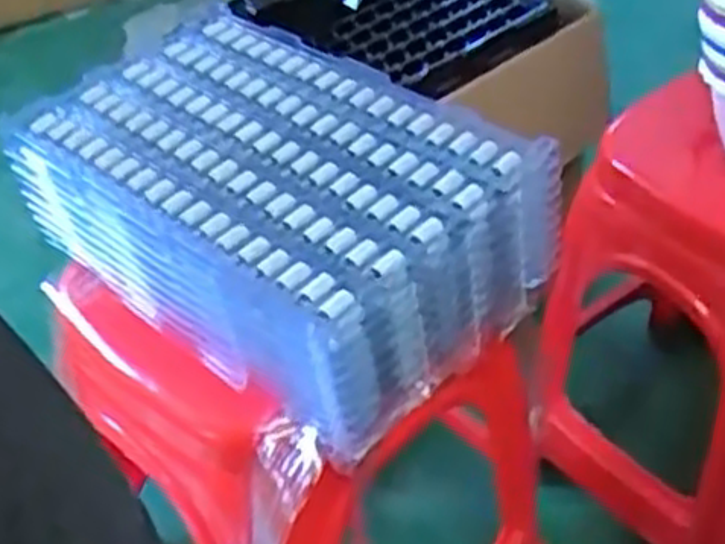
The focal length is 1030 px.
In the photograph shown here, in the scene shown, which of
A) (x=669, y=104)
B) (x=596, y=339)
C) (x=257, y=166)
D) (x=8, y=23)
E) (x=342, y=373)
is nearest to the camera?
(x=342, y=373)

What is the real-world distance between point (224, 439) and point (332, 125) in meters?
0.248

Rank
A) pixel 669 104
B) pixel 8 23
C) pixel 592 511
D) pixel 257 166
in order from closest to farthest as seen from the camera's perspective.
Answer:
pixel 257 166, pixel 669 104, pixel 592 511, pixel 8 23

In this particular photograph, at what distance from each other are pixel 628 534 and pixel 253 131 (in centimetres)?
65.4

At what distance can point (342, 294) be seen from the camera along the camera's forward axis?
63.9 centimetres

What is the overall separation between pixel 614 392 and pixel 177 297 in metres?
0.857

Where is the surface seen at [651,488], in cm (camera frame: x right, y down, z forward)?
(29.0, 21.7, 104.0)

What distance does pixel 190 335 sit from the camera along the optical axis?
766mm

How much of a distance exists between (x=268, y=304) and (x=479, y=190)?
0.166 meters

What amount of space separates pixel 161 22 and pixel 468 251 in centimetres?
162.6

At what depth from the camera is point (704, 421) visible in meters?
1.378

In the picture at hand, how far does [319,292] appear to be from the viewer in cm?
64.3

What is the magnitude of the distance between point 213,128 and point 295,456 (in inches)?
10.17

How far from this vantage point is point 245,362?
0.719 m

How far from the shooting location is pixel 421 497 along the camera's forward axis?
1.241 meters

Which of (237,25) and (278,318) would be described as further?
(237,25)

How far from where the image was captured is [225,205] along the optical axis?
722 millimetres

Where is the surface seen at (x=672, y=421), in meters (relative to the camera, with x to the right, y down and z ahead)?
(0.421, 0.203, 1.405)

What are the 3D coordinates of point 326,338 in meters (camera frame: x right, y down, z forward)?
(-0.023, 0.041, 0.641)

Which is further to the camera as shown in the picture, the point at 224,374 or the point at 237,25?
the point at 237,25

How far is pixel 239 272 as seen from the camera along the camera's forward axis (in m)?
0.675

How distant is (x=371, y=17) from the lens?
1370mm

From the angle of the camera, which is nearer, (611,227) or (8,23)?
(611,227)
